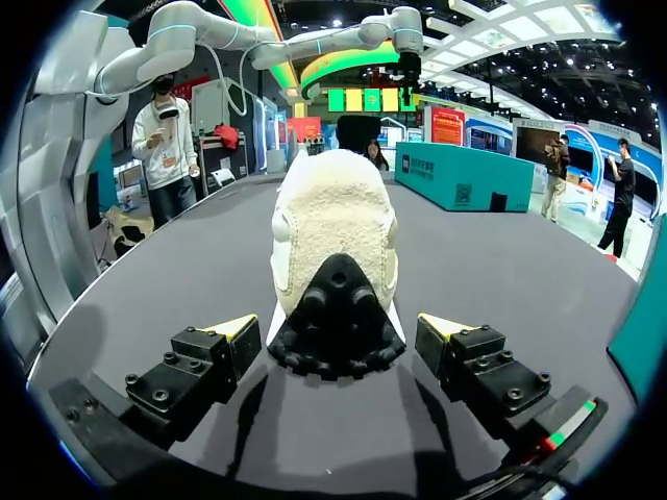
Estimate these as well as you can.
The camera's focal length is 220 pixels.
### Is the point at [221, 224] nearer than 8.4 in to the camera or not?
no

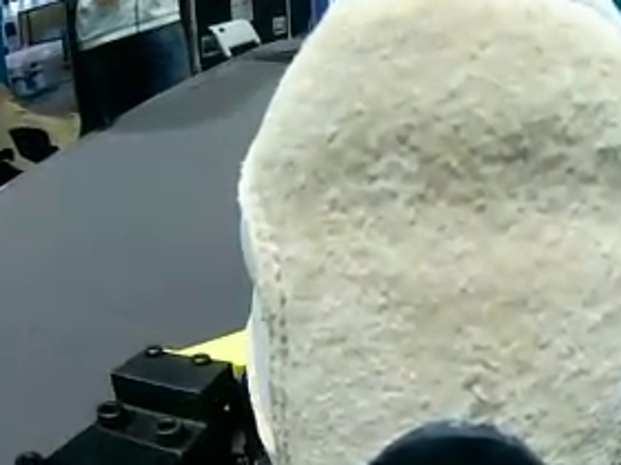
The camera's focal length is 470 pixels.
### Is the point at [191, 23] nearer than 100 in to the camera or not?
yes

